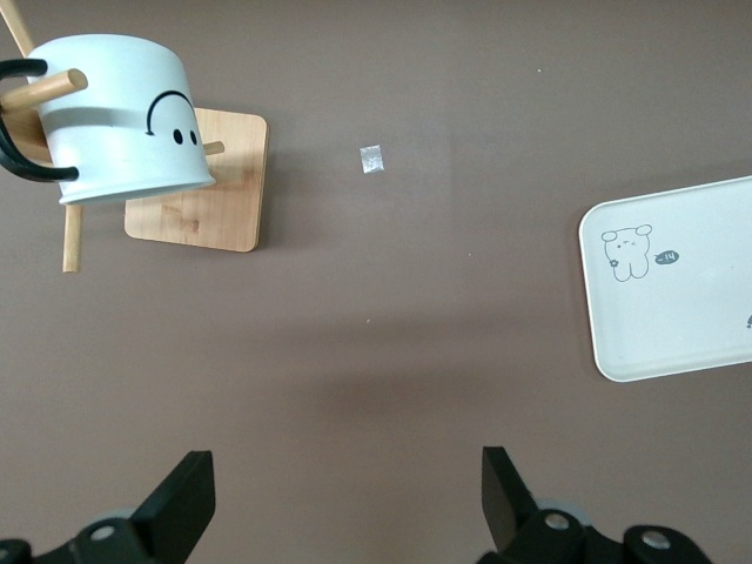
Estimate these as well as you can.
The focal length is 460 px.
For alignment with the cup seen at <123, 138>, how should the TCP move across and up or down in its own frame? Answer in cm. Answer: Left 13.0 cm; up 13.6 cm
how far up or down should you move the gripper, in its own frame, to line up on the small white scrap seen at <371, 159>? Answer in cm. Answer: Up 17.9 cm
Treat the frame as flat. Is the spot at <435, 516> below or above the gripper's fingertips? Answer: Below
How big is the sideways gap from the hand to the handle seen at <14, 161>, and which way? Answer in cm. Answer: Left 16.7 cm
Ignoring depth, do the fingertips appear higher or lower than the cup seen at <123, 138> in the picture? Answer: Lower
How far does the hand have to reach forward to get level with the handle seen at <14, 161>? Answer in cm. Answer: Around 6.6 cm
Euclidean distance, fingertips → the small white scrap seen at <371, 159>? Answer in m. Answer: Around 0.426 m
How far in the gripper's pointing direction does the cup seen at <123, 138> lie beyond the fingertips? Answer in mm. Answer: Around 96 mm
